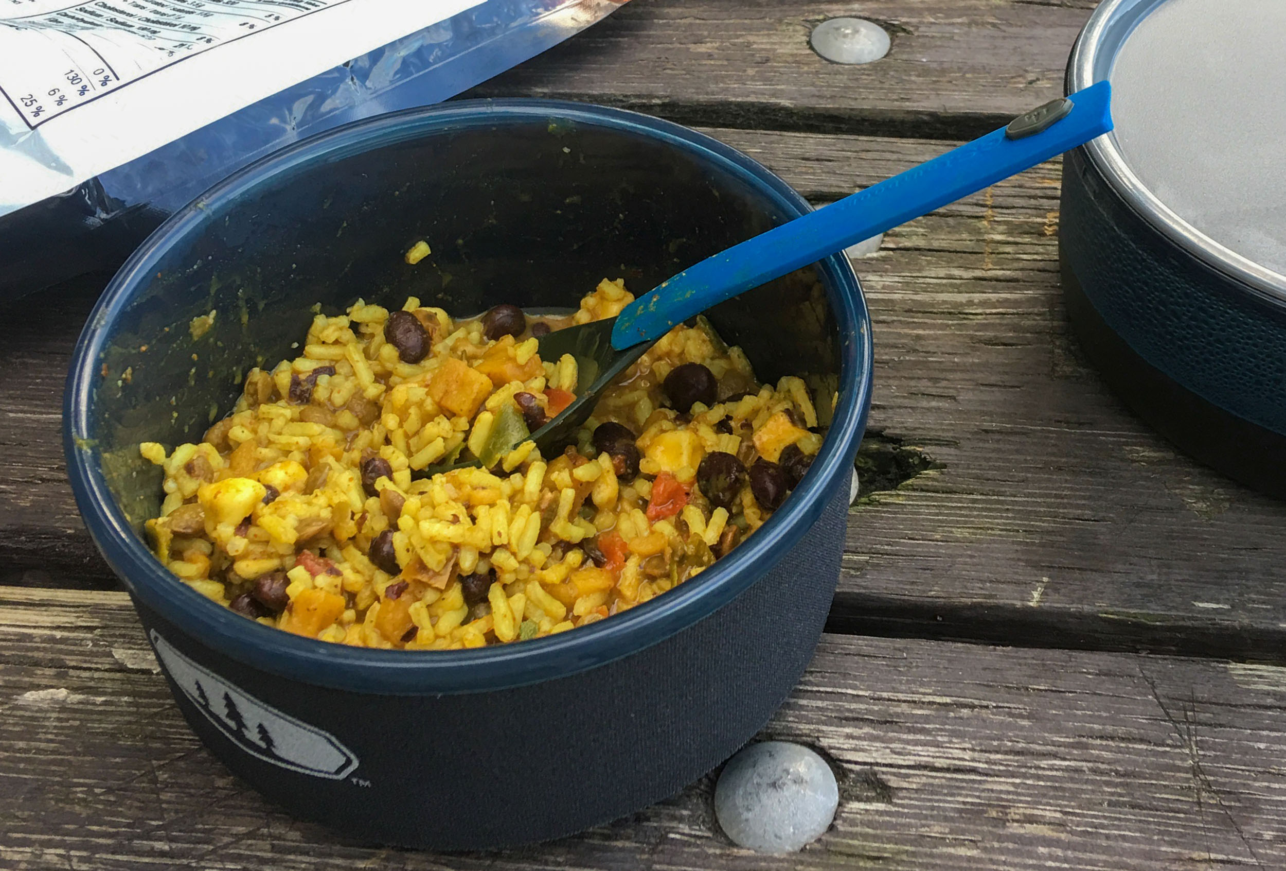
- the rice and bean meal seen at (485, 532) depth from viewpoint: 0.328 metres
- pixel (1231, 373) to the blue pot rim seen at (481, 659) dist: 0.161 metres
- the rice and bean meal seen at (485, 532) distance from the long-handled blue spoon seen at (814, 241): 0.080 metres
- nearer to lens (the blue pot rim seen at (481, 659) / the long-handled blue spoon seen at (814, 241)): the blue pot rim
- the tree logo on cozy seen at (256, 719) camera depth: 0.290 metres
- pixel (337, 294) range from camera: 0.384 metres
